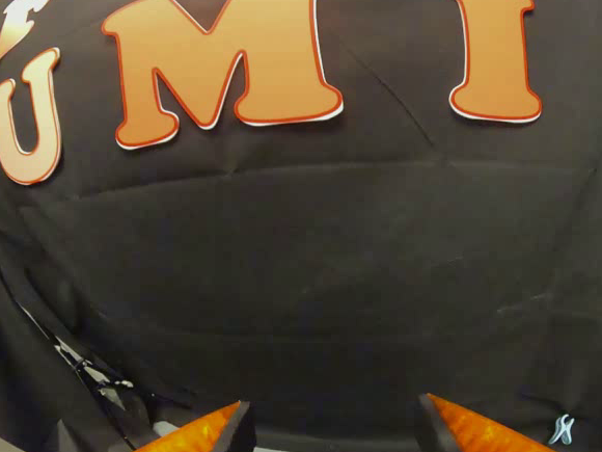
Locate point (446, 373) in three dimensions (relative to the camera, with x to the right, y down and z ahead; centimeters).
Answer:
(34.8, 39.7, 68.6)

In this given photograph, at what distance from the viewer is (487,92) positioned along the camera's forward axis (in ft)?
1.46

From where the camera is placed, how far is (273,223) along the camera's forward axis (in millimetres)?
586

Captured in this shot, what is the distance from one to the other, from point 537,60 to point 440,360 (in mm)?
738

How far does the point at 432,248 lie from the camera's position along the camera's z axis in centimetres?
56.3

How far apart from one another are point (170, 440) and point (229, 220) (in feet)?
1.69

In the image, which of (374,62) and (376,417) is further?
(376,417)

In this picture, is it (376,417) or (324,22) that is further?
(376,417)

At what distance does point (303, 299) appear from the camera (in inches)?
25.29

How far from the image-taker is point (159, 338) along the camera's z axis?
821 mm

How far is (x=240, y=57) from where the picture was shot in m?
0.46

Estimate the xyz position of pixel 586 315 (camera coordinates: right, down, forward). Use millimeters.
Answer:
(658, 207, 552)

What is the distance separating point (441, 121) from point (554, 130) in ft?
0.70

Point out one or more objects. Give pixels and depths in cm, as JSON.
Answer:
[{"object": "small pale clip", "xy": [563, 427], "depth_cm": 69.5}]

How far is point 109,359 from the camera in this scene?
3.281ft

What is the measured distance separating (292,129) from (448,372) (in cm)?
69.6

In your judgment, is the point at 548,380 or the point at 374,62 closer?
the point at 374,62

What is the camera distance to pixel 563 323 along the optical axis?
1.919 feet
